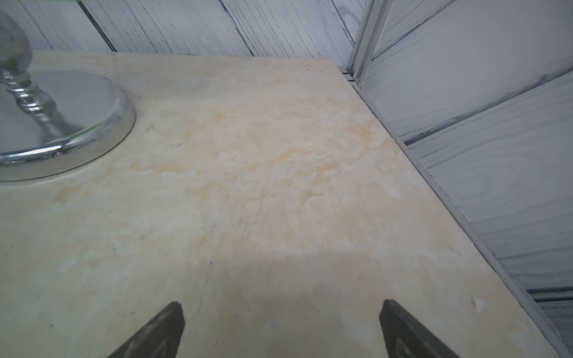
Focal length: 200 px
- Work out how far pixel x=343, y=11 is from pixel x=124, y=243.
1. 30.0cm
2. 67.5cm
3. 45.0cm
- 3
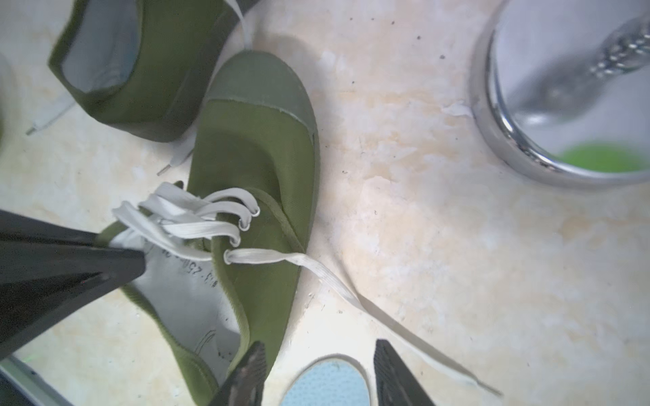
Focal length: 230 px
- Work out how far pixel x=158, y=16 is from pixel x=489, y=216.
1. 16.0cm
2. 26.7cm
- 2
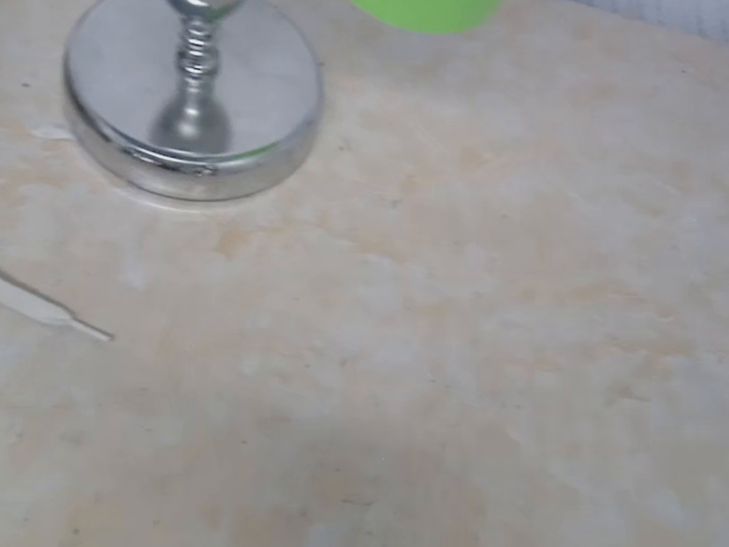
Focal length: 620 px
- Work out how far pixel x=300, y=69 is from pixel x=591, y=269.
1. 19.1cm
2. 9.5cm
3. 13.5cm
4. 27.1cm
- 1
